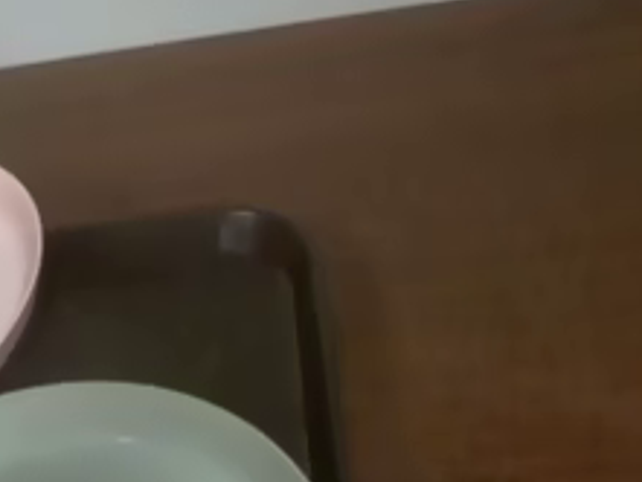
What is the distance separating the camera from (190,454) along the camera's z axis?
30.5 cm

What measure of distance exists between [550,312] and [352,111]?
0.188 metres

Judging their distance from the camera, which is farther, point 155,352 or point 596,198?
point 596,198

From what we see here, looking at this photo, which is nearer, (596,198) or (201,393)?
(201,393)

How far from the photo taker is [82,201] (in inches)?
18.41

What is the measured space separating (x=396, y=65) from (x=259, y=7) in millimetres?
115

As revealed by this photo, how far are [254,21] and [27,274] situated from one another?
0.300 metres

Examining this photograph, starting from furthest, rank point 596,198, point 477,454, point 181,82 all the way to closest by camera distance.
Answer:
point 181,82 → point 596,198 → point 477,454

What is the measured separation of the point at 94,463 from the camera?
12.34 inches

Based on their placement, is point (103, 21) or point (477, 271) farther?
point (103, 21)

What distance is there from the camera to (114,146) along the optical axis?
509 mm

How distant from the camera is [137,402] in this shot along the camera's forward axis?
31.3 centimetres

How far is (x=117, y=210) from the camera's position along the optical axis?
456 millimetres

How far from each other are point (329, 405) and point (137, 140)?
235 millimetres

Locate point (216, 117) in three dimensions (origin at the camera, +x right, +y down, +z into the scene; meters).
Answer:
(-0.059, -0.070, 0.524)

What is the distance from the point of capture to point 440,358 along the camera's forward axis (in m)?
0.351

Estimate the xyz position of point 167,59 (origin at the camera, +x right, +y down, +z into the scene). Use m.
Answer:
(-0.100, -0.118, 0.597)

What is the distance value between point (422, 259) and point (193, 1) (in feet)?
0.952

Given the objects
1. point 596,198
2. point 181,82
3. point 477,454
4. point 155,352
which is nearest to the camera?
point 477,454

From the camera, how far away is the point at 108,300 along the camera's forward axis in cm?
39.9

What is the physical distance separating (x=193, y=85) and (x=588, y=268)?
0.897 feet

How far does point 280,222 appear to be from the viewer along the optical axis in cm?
40.8

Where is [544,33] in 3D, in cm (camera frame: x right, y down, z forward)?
(13.1, -12.4, 56.1)
